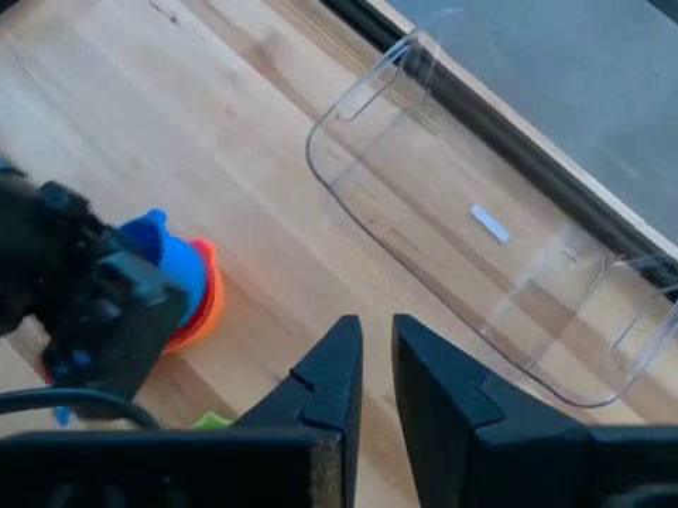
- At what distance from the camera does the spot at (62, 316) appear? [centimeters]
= 19.0
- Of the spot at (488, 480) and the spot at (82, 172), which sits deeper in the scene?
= spot at (82, 172)
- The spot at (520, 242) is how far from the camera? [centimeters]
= 40.2
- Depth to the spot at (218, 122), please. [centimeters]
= 41.2
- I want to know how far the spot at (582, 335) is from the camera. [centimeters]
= 38.8
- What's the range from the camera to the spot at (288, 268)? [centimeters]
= 38.8
